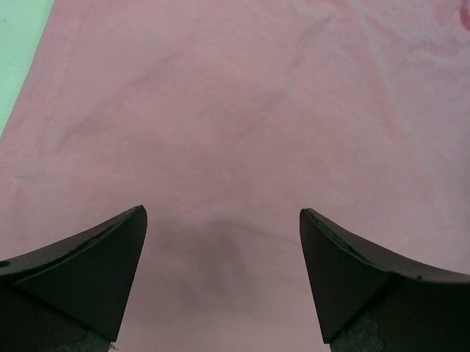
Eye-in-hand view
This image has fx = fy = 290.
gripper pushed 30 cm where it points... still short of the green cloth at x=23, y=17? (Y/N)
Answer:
N.
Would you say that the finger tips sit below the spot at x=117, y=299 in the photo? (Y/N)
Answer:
N.
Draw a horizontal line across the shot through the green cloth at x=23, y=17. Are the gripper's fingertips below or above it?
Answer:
Below.
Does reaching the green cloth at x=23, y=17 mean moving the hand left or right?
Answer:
Left.
